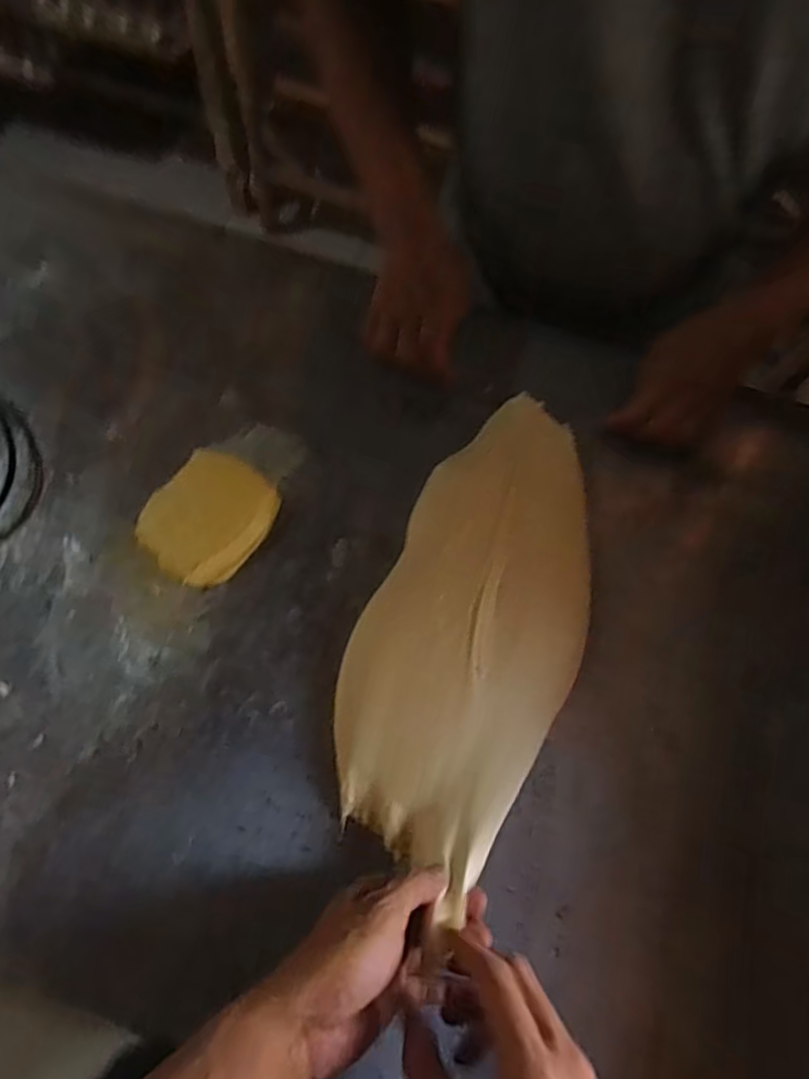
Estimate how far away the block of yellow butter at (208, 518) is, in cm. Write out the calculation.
Opposite edges: (255, 468), (162, 572)
Actual size ≈ 11.2 cm
Apparent size = √((255 − 162)² + (572 − 468)²) = 140 px
Focal length ≈ 640 px
Distance = focal length × actual size / apparent size = 640 × 11.2 / 140 = 51.2 cm
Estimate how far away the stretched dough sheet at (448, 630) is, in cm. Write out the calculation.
Opposite edges: (566, 425), (378, 836)
Actual size ≈ 34.3 cm
Apparent size = √((566 − 378)² + (836 − 425)²) = 452 px
Distance = focal length × actual size / apparent size = 640 × 34.3 / 452 = 48.6 cm
